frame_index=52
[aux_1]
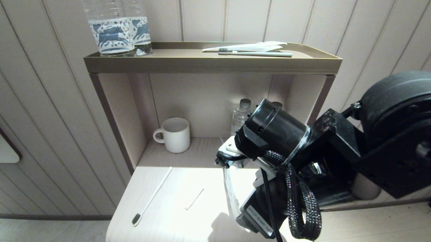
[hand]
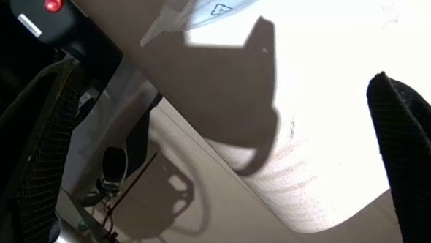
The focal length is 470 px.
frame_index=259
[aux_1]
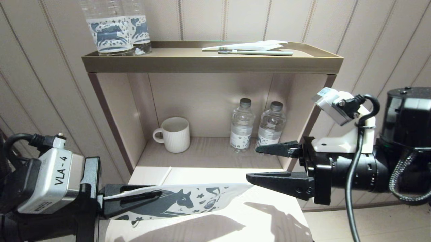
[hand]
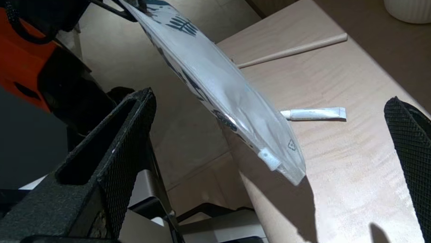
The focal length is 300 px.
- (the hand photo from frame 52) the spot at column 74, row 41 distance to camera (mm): 757
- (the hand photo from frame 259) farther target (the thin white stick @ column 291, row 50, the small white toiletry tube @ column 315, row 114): thin white stick
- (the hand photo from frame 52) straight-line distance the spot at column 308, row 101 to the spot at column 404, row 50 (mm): 55
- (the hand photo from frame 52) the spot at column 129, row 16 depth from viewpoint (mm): 227
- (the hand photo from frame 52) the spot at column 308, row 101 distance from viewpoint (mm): 250
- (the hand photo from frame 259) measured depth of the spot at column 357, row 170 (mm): 303
